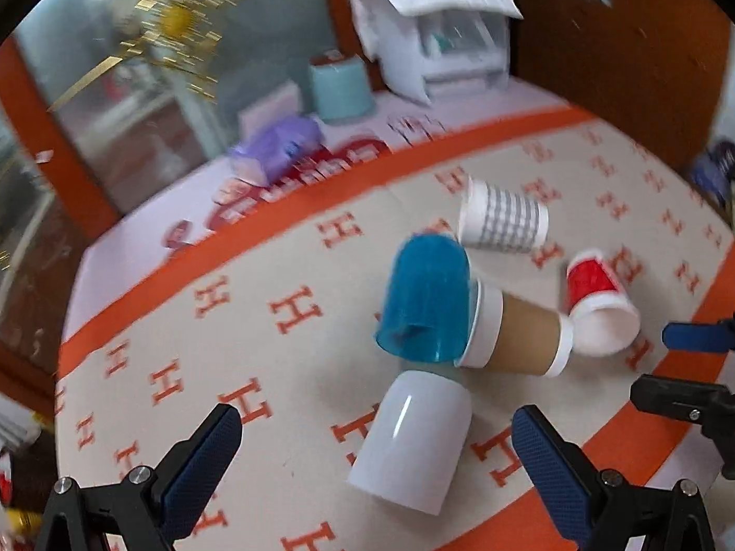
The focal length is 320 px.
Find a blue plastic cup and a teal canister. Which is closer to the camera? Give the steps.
Blue plastic cup: pixel (425, 324), depth ≈ 22.8 cm
Teal canister: pixel (343, 96), depth ≈ 48.5 cm
Comparison: 22.8 < 48.5
Closer to the camera: blue plastic cup
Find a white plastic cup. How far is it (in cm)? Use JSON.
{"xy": [410, 451], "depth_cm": 18.7}
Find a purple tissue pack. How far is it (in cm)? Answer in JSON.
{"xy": [271, 152], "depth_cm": 42.8}
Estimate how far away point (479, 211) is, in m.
0.28
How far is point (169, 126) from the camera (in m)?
0.47
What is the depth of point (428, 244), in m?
0.27
